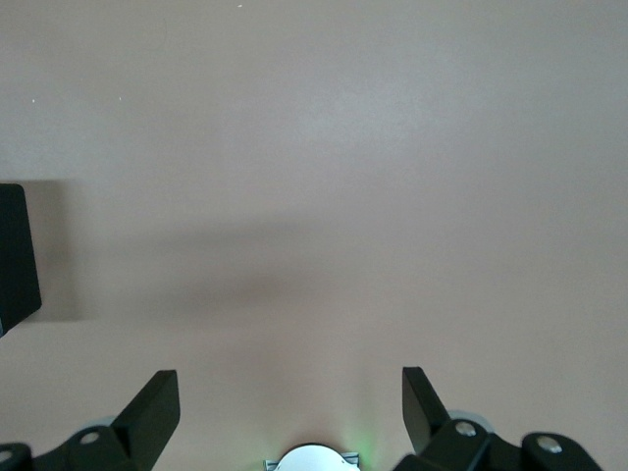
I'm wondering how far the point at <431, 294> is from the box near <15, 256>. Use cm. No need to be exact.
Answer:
69 centimeters
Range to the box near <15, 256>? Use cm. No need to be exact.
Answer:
60 centimeters
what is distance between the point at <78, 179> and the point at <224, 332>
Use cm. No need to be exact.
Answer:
36 centimeters
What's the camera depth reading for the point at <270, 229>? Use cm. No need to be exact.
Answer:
65 centimeters
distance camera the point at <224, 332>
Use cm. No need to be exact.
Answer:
69 centimeters
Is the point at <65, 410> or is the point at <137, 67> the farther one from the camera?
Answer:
The point at <65, 410>
